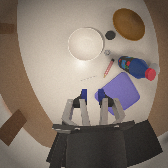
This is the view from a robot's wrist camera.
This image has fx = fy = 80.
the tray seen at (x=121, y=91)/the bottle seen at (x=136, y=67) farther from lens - The tray.
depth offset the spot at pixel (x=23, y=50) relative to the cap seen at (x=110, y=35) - 9 centimetres.
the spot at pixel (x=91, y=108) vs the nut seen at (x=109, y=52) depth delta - 14 centimetres.
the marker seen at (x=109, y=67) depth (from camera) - 32 centimetres.
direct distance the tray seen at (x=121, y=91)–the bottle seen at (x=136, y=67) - 22 centimetres.
